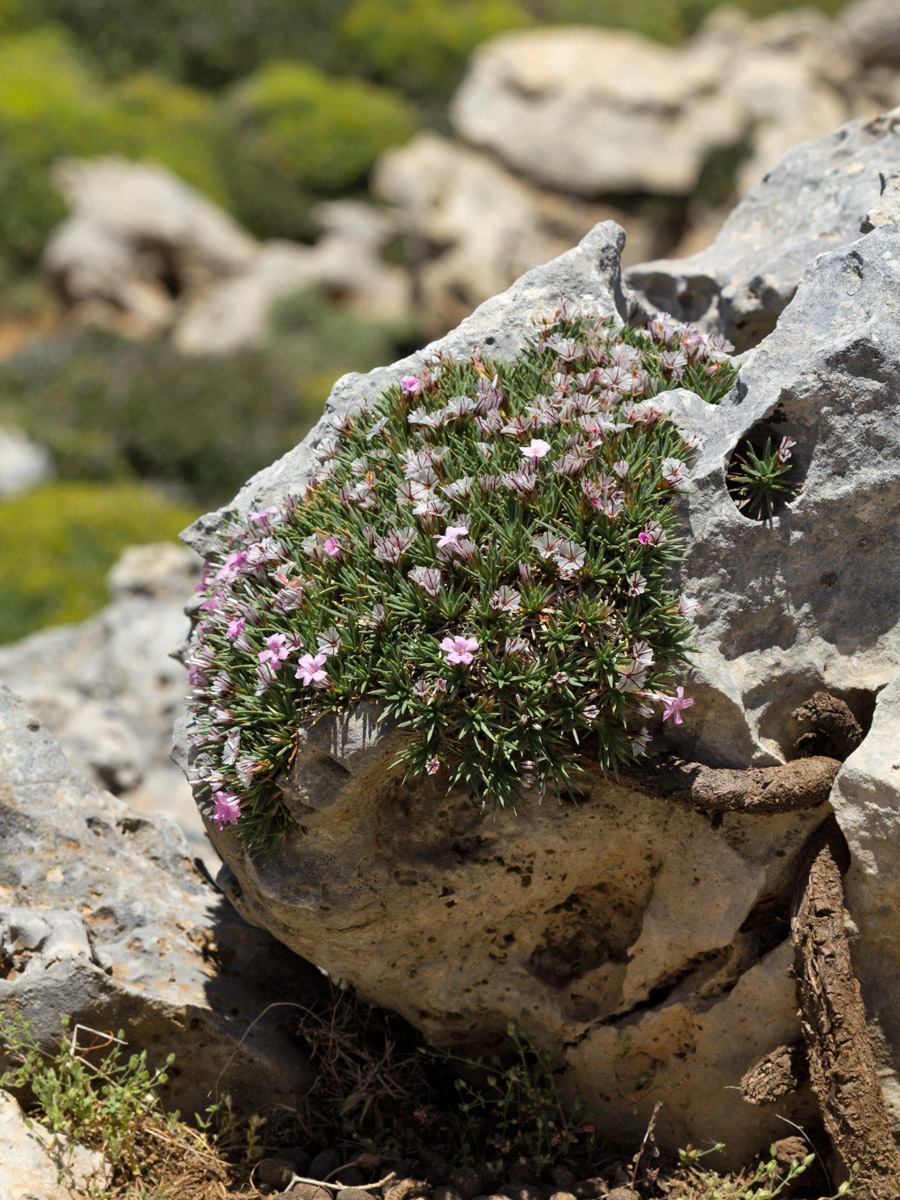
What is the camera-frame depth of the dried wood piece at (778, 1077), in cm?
365.8
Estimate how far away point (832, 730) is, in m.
3.703
